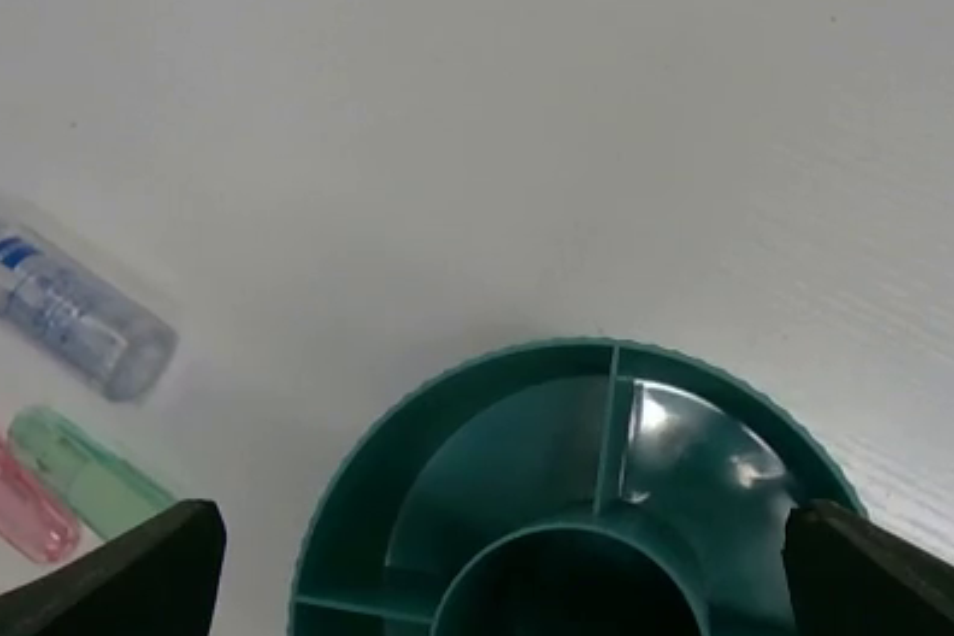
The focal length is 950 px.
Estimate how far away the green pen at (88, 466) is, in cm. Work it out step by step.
Physical size ≈ 2.4 cm
Endpoints: (64, 500), (103, 447)
Size in the image = √((103 − 64)² + (500 − 447)²) = 66 px
Depth = focal length × physical size ÷ size in the image = 950 × 2.4 ÷ 66 = 34.5 cm
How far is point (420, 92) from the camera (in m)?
0.345
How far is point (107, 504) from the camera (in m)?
0.345
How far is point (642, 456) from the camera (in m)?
0.270
